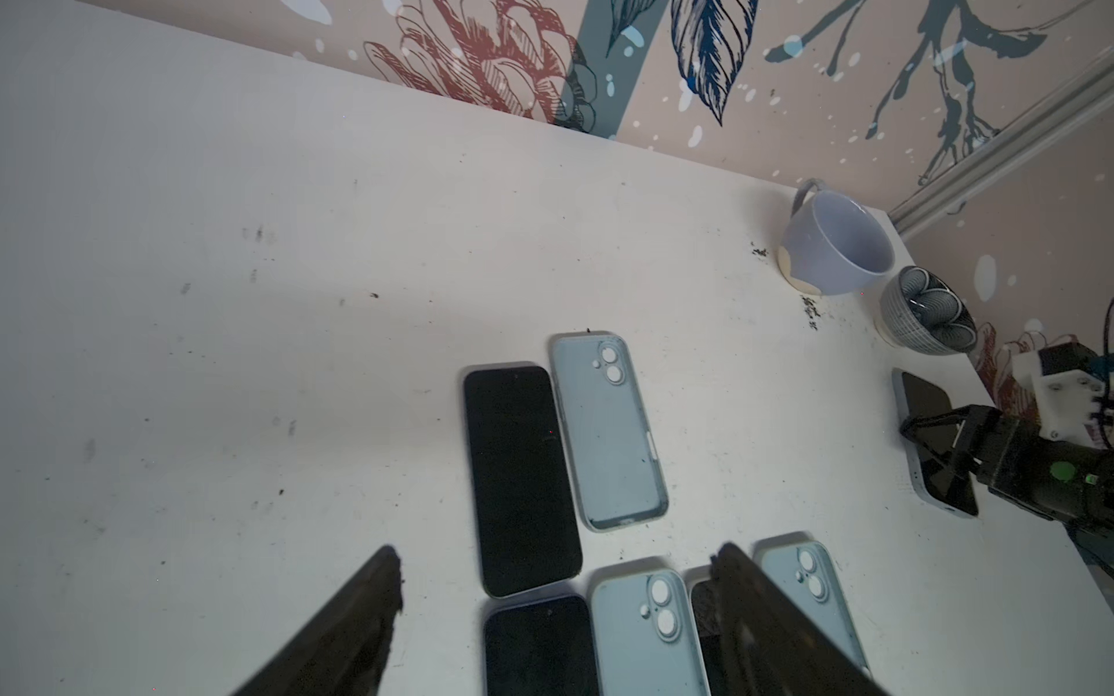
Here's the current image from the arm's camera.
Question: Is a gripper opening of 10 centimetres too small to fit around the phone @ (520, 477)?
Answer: No

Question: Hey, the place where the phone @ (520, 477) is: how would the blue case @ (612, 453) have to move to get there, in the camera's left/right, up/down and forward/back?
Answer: Left by 7.3 centimetres, then down by 0.6 centimetres, then back by 3.7 centimetres

